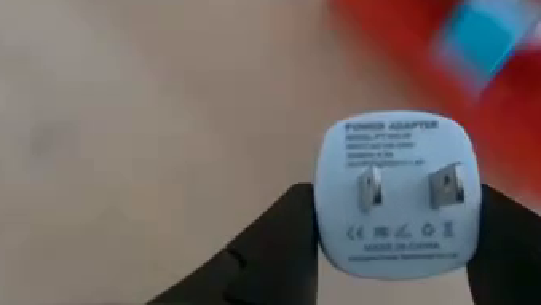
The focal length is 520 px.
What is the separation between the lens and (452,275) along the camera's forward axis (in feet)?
0.690

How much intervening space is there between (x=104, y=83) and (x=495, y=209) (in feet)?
0.467

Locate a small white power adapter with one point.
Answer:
[399,194]

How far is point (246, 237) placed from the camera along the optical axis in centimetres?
8.1

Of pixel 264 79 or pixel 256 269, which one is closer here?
pixel 256 269

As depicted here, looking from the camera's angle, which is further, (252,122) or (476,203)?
(252,122)

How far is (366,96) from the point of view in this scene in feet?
0.668

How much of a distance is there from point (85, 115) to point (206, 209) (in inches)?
2.08

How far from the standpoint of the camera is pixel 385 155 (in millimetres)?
92

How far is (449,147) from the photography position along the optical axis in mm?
90

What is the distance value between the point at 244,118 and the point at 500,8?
10.2cm

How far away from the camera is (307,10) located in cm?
19.9

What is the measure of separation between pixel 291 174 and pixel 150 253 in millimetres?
57

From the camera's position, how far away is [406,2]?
191 mm

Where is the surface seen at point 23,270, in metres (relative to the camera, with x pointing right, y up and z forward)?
(-0.079, -0.038, 0.181)

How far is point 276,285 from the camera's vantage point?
6.6 cm

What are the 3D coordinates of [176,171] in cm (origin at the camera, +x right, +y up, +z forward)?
(-3.3, -0.7, 19.0)
